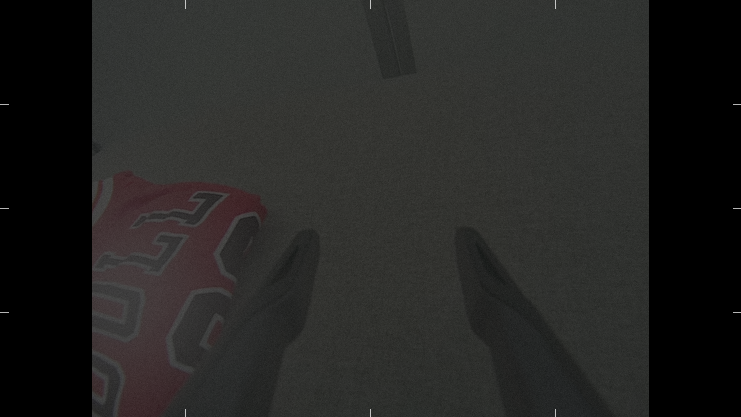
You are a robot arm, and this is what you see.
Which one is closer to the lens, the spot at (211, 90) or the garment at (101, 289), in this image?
garment at (101, 289)
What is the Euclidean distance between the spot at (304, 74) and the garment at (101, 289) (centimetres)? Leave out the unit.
67.3
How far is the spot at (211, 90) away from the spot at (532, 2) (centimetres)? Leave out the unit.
71.9
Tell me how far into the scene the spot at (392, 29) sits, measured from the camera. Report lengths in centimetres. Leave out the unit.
65.0
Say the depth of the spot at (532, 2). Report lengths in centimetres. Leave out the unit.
56.4
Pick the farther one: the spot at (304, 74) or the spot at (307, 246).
spot at (304, 74)
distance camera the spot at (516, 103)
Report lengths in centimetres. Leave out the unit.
26.2
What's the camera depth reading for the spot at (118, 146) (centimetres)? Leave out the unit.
49.4
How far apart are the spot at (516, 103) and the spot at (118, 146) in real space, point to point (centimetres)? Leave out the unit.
53.0
